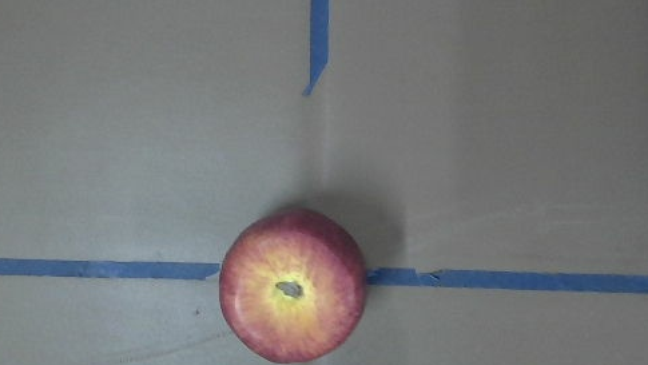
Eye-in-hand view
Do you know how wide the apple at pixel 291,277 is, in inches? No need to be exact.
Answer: 3 in
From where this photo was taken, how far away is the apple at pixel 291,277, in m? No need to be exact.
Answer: 0.29 m
